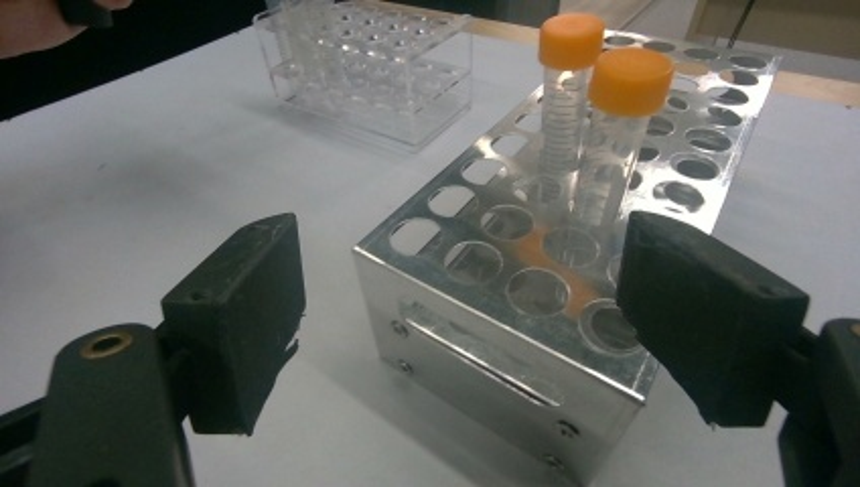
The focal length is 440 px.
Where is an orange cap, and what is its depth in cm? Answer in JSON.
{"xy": [570, 31], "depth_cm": 14.1}
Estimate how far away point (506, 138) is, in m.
0.21
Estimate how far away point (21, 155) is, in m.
0.35
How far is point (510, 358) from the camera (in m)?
0.14
